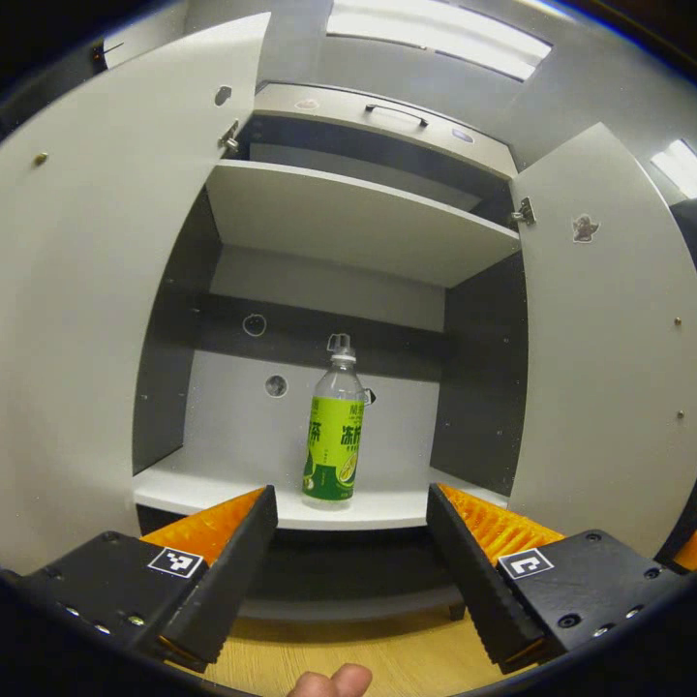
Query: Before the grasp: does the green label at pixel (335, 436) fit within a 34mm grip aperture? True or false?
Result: false
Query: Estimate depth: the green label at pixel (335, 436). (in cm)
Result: 31.3cm
